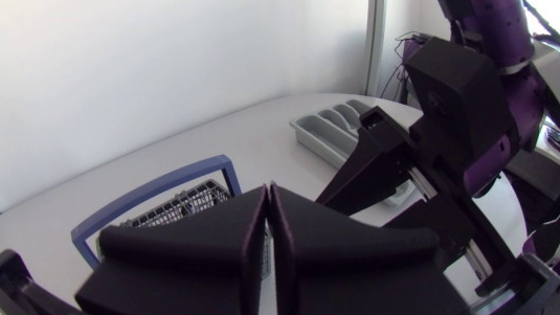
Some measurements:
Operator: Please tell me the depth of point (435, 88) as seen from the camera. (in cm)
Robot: 8.8 cm
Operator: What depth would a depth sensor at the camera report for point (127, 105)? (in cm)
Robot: 56.1 cm
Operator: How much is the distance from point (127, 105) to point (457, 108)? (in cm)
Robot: 71.2 cm
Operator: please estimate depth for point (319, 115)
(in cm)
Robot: 68.7 cm
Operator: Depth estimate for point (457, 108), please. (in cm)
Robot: 8.1 cm
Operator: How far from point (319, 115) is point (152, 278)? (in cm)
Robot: 68.2 cm
